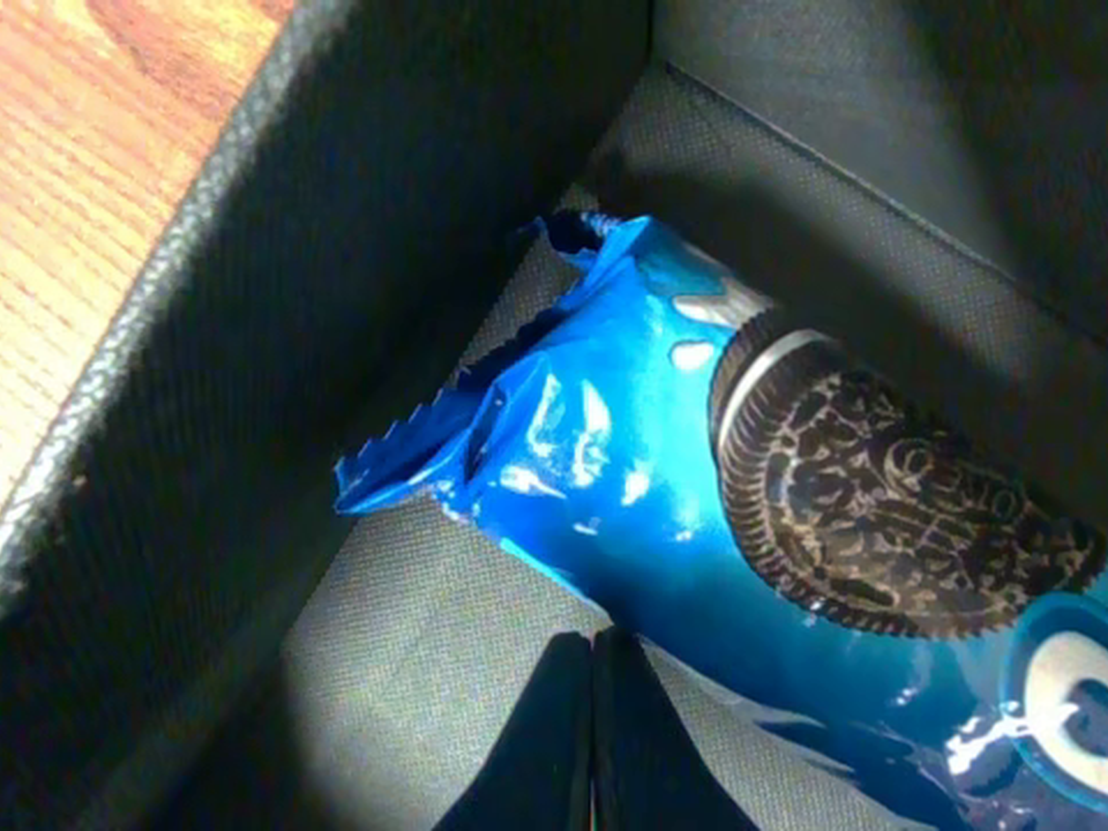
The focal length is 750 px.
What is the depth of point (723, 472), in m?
0.081
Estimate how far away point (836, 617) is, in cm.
7.8
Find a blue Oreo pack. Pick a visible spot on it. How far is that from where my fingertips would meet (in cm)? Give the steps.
Where the fingertips would meet: pixel (580, 687), depth ≈ 9.5 cm
Blue Oreo pack: pixel (668, 446), depth ≈ 8.2 cm
Forward = object depth − fingertip depth = 8.2 − 9.5 = -1.3 cm
Right of the fingertips ≈ 1.0 cm
Down from the fingertips ≈ -3.1 cm
Total distance = √(forward² + right² + down²) = √((-1.3)² + 1.0² + (-3.1)²) = 3.5 cm
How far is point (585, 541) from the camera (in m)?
0.085
